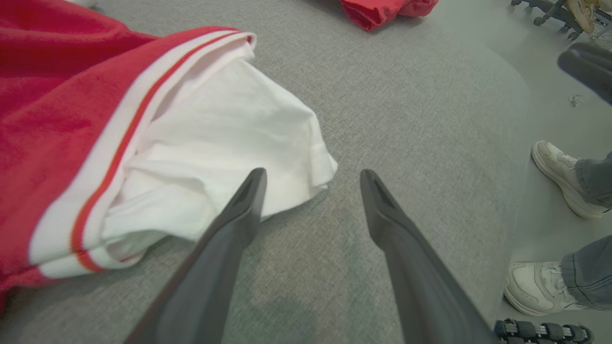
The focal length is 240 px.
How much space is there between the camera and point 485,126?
22.5cm

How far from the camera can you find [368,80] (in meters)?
0.208

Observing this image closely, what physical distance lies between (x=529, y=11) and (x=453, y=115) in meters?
2.993

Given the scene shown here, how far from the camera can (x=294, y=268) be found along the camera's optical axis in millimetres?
114

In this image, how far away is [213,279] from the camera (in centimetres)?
6.3

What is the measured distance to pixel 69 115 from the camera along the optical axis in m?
0.102

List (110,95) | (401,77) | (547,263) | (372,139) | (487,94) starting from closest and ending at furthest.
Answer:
(110,95) → (372,139) → (401,77) → (487,94) → (547,263)

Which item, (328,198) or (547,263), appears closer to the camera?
(328,198)

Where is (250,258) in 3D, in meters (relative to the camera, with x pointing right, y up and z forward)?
(-0.026, -0.045, 0.111)

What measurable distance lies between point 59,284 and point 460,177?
0.800 feet

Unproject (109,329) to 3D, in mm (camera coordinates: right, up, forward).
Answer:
(-76, -65, 86)

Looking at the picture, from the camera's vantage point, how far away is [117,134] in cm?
10.8

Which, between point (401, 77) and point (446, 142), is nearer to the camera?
point (446, 142)

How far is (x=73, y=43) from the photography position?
108 mm

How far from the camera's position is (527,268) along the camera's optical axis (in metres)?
0.464

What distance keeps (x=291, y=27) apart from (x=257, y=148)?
0.170 metres

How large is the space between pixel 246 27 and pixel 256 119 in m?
0.146

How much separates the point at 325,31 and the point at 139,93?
19.1 centimetres

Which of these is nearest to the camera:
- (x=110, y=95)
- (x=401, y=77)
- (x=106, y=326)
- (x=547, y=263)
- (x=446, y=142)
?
(x=106, y=326)

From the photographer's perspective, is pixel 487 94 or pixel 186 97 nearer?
pixel 186 97

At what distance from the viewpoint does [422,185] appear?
16.4 centimetres

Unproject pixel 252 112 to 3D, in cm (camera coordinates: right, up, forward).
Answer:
(-2.6, 2.5, 11.4)

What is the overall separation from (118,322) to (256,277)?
56 mm
